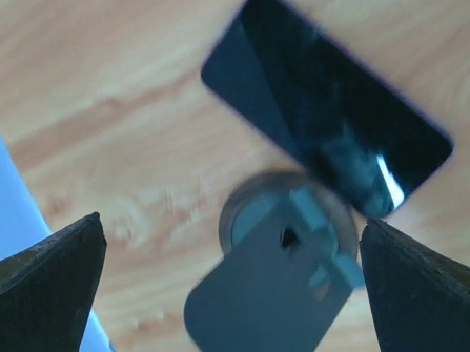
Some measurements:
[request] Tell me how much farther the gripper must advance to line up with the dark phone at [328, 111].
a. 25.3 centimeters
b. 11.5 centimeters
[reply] b.
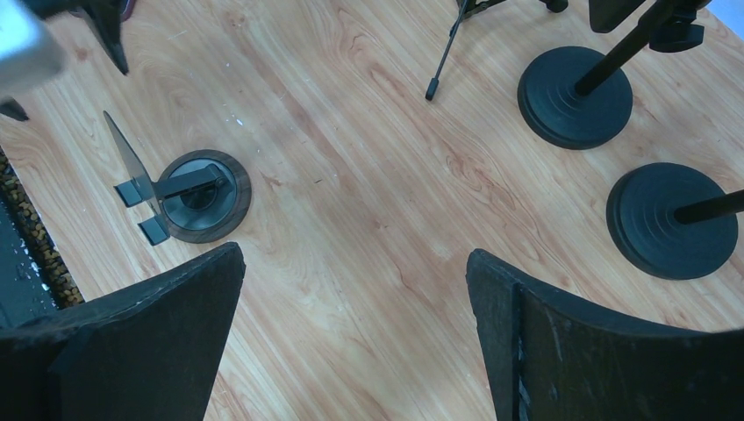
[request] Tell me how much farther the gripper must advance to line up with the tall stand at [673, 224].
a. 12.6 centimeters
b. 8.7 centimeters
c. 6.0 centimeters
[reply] a.
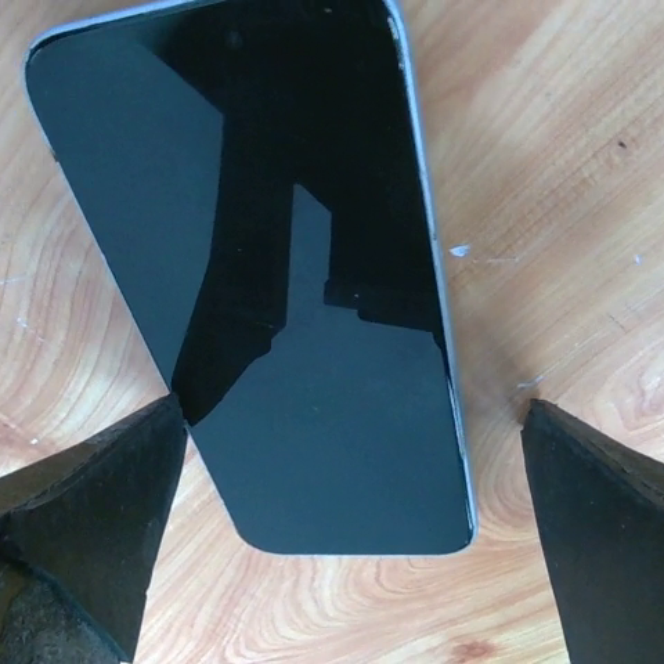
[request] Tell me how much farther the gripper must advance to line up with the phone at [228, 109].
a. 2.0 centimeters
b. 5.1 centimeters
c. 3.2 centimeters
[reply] a.
